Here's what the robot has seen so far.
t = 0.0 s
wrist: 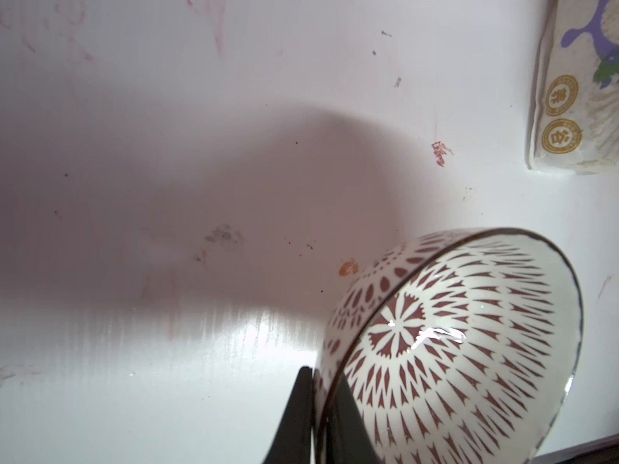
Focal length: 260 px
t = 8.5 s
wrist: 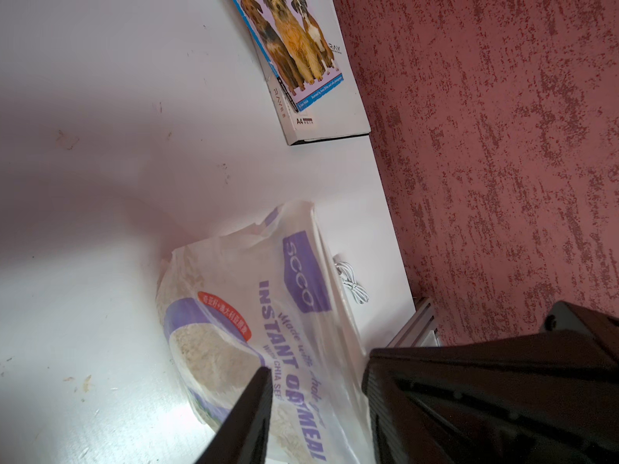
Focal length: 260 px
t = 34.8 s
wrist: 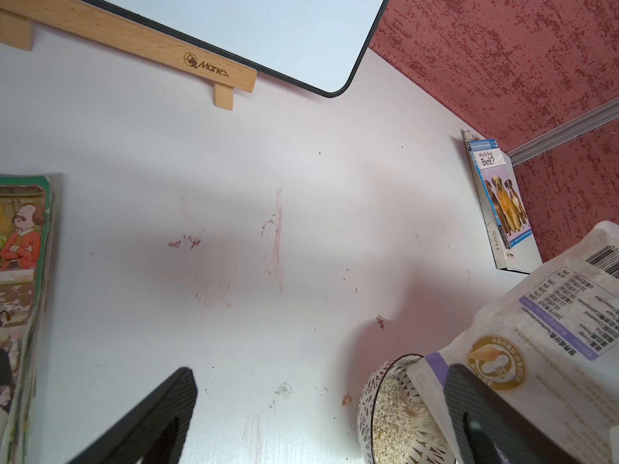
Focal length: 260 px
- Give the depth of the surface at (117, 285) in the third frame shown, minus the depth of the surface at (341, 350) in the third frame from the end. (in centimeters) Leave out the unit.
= 13
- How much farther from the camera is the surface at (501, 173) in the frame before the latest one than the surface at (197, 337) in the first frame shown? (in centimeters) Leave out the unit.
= 32
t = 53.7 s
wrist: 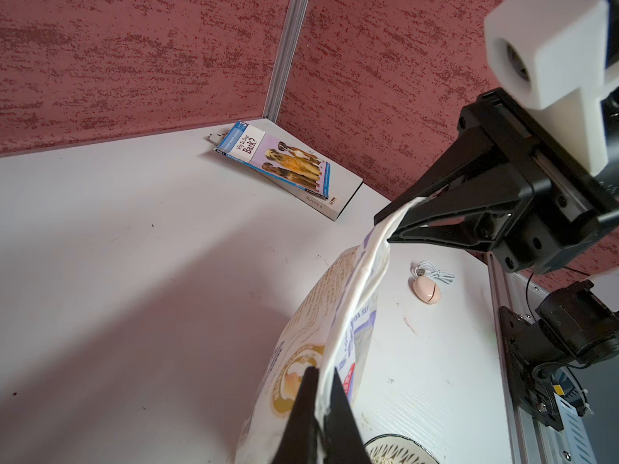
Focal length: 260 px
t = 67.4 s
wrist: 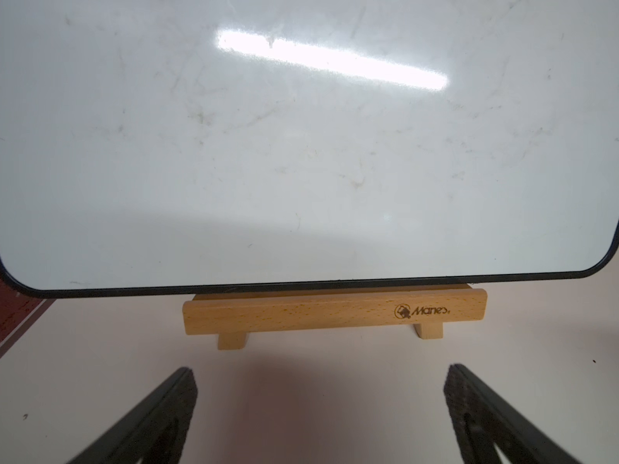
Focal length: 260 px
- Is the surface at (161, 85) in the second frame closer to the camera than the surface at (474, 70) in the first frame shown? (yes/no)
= no
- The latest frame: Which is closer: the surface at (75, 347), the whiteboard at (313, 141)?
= whiteboard at (313, 141)
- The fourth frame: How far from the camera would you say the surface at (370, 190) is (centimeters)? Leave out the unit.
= 69
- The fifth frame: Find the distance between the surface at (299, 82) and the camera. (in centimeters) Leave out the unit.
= 14
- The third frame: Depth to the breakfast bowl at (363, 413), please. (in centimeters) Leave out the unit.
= 23
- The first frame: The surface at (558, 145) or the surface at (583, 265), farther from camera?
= surface at (583, 265)
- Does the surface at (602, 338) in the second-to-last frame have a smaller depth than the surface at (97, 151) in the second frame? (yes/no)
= no
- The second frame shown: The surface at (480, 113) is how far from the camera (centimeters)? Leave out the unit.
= 46
